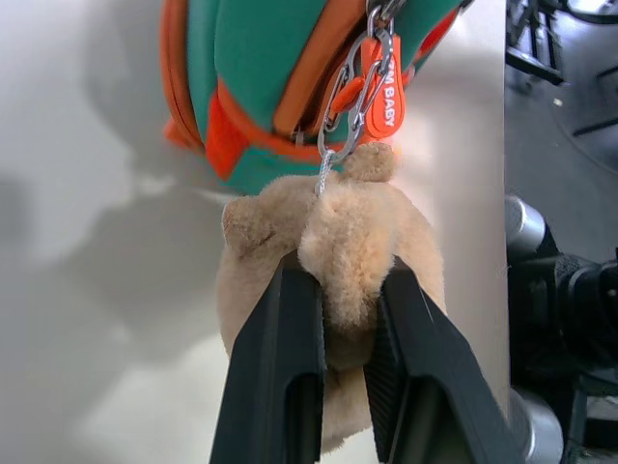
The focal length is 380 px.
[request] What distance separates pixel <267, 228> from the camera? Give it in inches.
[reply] 4.0 inches
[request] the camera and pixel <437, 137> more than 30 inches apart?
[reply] No
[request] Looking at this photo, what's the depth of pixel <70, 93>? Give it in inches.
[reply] 9.5 inches
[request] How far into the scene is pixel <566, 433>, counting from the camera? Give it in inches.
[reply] 13.1 inches
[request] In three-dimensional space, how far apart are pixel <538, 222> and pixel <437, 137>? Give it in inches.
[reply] 7.4 inches
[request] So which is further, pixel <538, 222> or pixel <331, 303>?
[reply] Pixel <538, 222>
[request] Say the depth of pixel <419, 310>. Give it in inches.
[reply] 2.6 inches
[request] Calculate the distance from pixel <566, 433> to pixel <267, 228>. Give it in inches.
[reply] 14.9 inches
